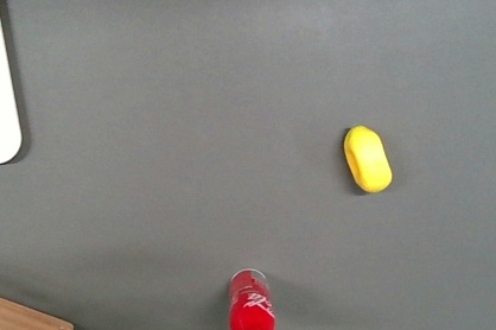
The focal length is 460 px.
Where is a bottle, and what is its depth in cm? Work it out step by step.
Position in the image: (252, 319)
Endpoints: (229, 321), (275, 321)
Span in the image = 275 − 229 = 46 px
Actual span ≈ 5.3 cm
Depth = focal length × actual span / span in the image = 460 × 5.3 / 46 = 53.0 cm
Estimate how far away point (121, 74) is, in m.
0.565
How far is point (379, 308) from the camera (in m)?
0.636
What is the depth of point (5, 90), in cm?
56.2
